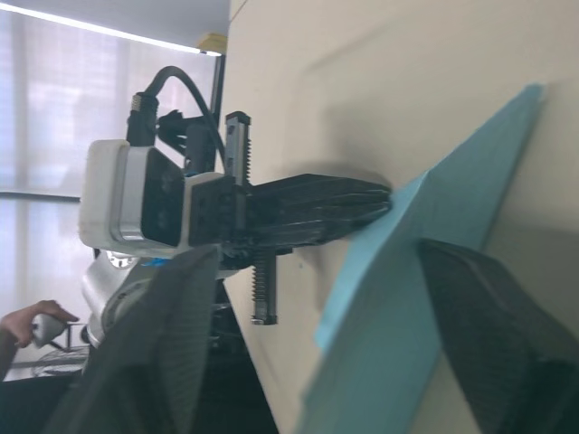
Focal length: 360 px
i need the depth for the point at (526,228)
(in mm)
I'd say 98 millimeters.
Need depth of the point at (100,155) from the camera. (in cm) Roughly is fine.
Roughly 14 centimeters from the viewpoint.
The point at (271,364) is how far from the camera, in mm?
Depth: 288 millimeters.
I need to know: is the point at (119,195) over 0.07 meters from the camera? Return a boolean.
true
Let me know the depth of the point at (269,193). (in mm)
184 millimeters, roughly.
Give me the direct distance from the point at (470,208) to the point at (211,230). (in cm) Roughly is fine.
Estimated: 12 centimeters.
